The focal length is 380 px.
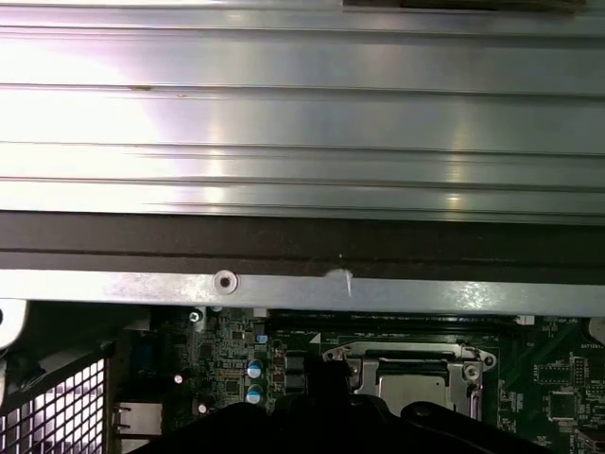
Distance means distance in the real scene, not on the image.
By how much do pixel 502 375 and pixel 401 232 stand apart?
0.196m

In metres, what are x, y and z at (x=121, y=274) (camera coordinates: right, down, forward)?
(-0.037, 0.009, 0.076)

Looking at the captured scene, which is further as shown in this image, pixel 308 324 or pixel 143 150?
pixel 143 150

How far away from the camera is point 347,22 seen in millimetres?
241

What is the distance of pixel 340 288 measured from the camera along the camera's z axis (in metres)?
0.075

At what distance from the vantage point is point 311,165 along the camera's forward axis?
0.246 metres

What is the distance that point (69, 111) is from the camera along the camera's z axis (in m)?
0.244

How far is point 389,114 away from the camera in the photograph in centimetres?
24.1

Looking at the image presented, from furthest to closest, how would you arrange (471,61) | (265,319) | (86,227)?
(471,61), (265,319), (86,227)

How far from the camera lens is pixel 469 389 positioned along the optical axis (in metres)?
0.215

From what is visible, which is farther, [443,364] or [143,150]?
[143,150]

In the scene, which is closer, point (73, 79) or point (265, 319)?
point (265, 319)

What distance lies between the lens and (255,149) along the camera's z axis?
0.805ft

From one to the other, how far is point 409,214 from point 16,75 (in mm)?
273

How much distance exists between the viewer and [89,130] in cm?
24.5

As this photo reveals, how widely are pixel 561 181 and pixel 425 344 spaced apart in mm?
135

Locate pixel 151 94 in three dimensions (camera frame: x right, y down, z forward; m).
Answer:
(-0.099, -0.090, 0.243)

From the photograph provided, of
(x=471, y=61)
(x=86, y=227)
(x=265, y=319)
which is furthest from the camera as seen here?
(x=471, y=61)

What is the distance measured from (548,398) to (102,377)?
9.88 inches

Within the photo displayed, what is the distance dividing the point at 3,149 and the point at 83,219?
233 millimetres

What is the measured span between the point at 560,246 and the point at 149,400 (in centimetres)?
19.9

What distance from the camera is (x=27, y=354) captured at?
0.340 ft

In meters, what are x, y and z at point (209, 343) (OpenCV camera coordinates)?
(-0.056, 0.067, 0.223)
